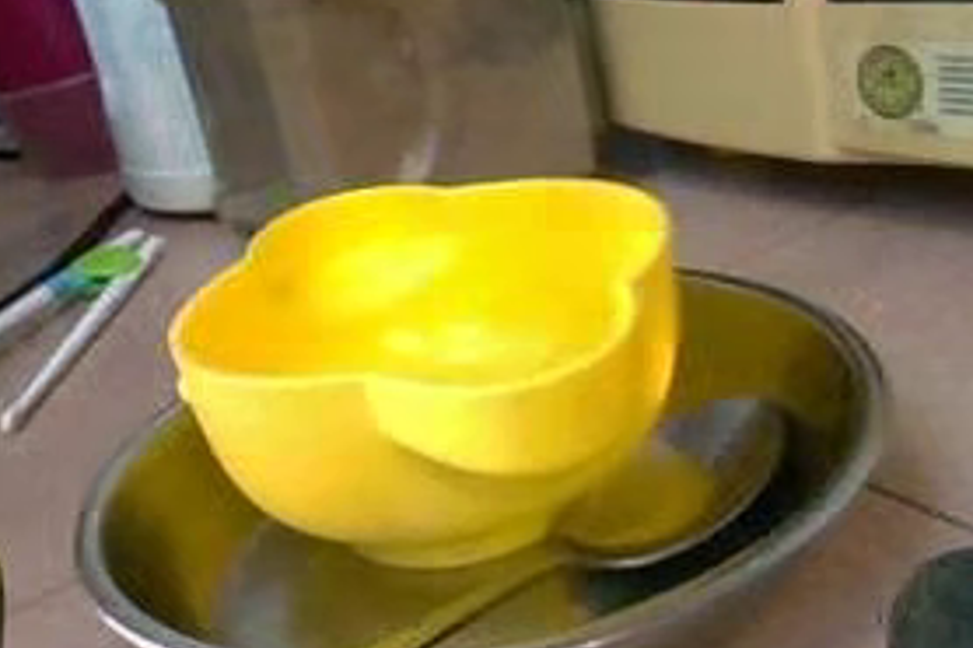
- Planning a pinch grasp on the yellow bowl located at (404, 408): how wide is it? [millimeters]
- roughly 90 millimeters
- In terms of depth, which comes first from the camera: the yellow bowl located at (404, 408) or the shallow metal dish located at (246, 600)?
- the yellow bowl
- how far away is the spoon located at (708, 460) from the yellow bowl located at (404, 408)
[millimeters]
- roughly 72 millimeters
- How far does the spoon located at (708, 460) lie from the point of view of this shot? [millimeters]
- roughly 275 millimeters
